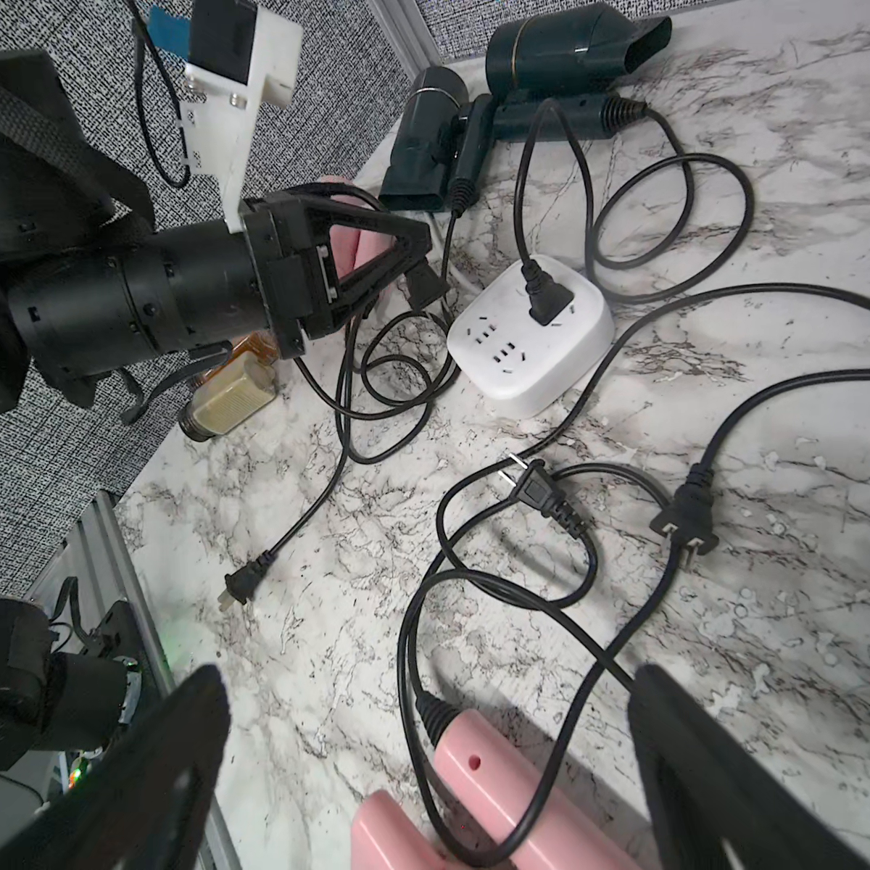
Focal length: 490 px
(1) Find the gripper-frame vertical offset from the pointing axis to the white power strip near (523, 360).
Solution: down 2.2 centimeters
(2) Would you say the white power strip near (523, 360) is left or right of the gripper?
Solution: right
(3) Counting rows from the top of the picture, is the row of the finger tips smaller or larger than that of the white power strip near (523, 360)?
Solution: larger
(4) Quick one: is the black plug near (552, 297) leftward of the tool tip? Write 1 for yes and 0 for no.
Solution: 0
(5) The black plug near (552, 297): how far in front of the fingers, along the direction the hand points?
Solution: 25.8 centimeters
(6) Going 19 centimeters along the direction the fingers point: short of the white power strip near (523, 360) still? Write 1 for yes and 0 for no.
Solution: 1
